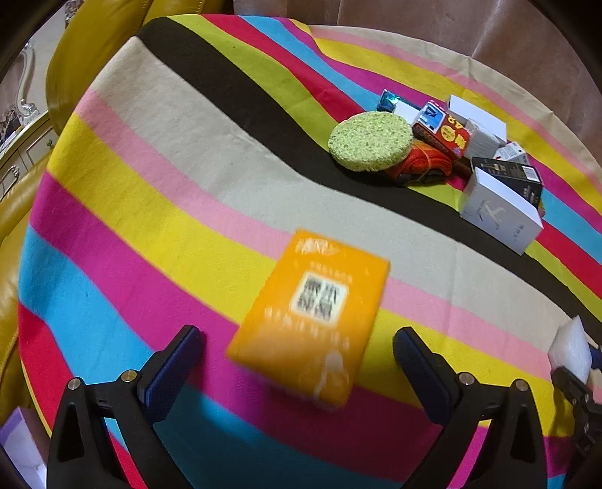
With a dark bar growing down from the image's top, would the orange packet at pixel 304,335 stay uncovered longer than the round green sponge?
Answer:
yes
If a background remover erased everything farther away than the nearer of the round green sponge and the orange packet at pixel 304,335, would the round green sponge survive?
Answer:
no
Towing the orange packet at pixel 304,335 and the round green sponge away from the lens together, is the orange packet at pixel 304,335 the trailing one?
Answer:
yes
